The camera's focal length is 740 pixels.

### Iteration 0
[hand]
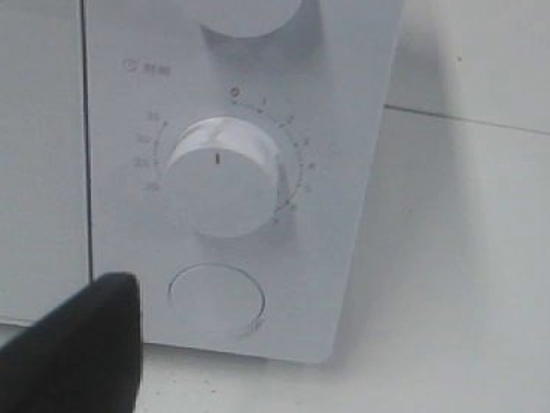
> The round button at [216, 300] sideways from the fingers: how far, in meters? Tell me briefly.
Something like 0.052 m left.

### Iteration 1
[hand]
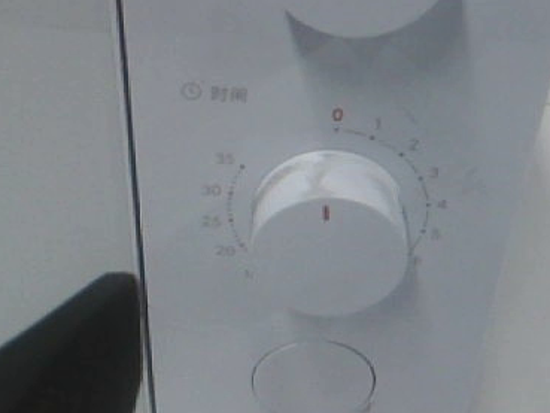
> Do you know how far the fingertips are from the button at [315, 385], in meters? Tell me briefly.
Looks like 0.096 m.
